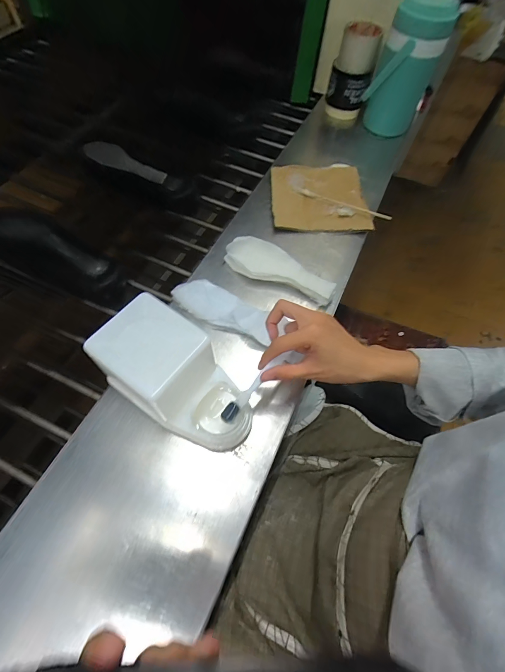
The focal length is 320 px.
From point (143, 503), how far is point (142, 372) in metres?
0.206

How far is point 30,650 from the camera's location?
303 millimetres

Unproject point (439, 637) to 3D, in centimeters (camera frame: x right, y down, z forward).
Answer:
(12.9, 20.8, 22.2)

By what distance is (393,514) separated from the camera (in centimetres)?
35.6

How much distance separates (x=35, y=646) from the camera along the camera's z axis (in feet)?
1.007

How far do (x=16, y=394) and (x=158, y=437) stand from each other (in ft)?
1.291

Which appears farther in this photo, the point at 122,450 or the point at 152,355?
the point at 122,450

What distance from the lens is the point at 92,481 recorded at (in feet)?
1.349

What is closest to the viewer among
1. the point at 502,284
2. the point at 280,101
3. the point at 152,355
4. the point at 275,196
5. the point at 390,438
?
the point at 152,355

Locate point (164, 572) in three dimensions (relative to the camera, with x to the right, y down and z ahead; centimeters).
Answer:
(-10.9, 29.6, 40.3)

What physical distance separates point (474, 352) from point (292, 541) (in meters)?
0.344

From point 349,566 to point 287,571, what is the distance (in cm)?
11.1

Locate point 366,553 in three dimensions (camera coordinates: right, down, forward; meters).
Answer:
(0.123, 0.234, 0.347)

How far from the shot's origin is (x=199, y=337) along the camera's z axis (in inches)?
14.12

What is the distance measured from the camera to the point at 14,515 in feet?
1.163

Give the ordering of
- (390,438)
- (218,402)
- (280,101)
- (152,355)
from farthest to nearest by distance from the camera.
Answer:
(280,101)
(390,438)
(218,402)
(152,355)

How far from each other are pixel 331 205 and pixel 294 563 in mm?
599

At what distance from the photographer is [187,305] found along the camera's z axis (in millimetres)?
482

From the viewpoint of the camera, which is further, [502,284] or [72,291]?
[502,284]

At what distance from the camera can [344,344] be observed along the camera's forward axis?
1.195ft

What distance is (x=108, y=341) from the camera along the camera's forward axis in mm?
356

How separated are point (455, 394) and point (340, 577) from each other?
0.243 meters
